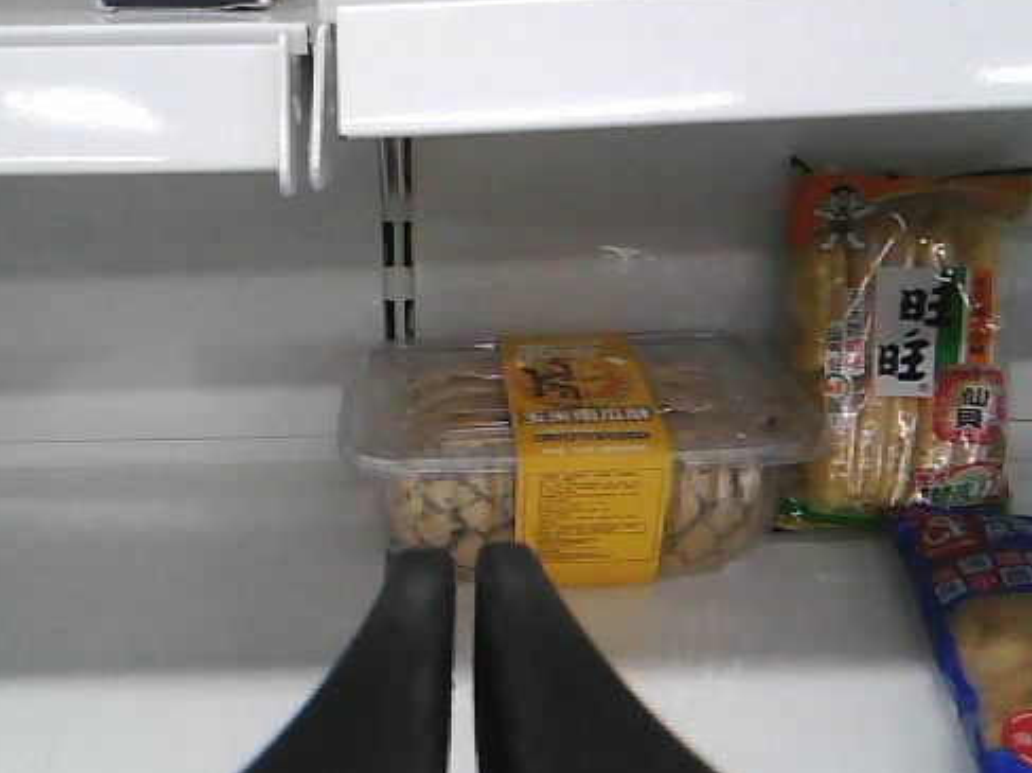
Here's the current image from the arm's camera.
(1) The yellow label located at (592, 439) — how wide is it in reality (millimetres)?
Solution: 72
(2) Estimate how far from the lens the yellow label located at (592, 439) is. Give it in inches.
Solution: 19.8
